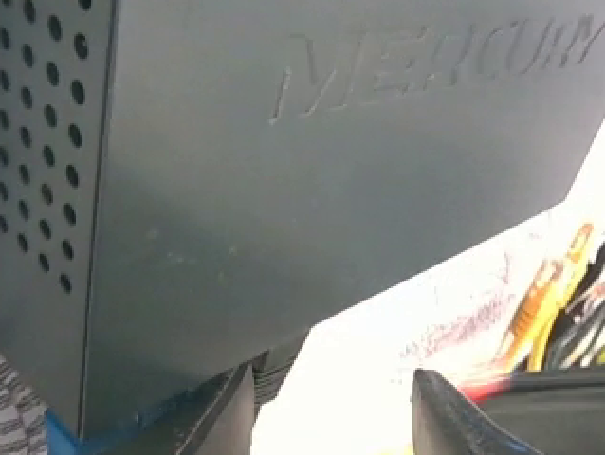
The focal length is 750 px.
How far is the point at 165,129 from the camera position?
0.09 meters

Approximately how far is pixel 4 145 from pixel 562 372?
0.685ft

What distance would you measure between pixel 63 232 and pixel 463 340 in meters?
0.23

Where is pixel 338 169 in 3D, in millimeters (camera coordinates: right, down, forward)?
(6, -9, 115)

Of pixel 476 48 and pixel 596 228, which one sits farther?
pixel 596 228

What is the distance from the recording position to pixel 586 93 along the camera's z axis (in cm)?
17.7

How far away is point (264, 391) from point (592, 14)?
0.10 m

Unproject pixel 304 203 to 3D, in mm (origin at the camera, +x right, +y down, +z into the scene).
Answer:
(0, -3, 112)

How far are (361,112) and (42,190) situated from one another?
4.6cm

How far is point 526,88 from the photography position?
0.15m

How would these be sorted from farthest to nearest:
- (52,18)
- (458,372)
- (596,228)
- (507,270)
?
(596,228) → (458,372) → (507,270) → (52,18)

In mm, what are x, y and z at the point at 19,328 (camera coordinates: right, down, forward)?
(-39, 14, 103)

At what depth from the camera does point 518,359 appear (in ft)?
1.21

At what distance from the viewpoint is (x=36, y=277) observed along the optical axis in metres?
0.10

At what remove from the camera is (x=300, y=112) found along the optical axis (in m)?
0.10

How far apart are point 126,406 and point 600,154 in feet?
0.83

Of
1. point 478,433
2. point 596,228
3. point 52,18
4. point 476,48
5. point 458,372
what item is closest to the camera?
point 52,18

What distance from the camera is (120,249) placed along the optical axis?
0.291 feet

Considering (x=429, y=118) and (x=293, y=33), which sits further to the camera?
(x=429, y=118)

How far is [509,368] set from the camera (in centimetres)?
36.8

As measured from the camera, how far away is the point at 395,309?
0.746 ft

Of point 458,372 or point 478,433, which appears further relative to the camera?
point 458,372
